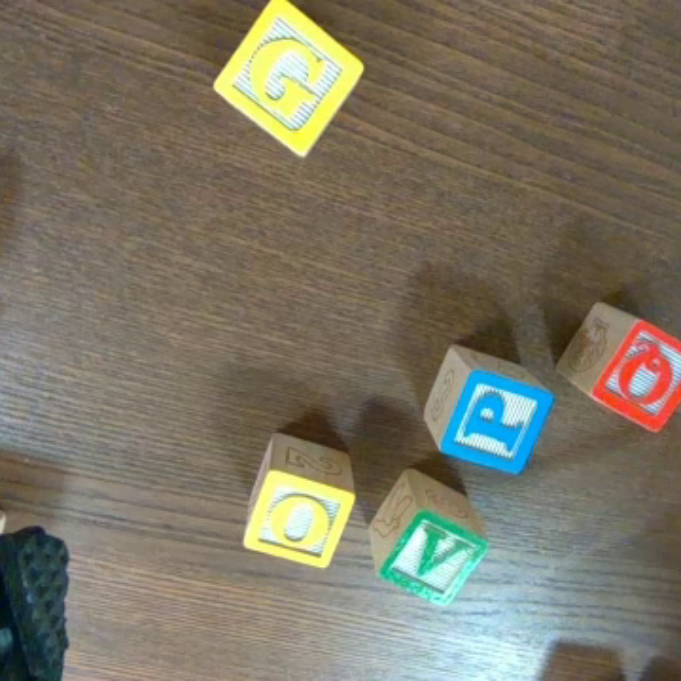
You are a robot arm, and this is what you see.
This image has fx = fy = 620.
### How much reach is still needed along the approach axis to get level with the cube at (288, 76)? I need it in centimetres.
The cube at (288, 76) is 11.2 cm ahead.

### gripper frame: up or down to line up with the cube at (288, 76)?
It's up in the gripper's frame.

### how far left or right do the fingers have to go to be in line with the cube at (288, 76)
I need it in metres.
I'd say 0.021 m to the left.

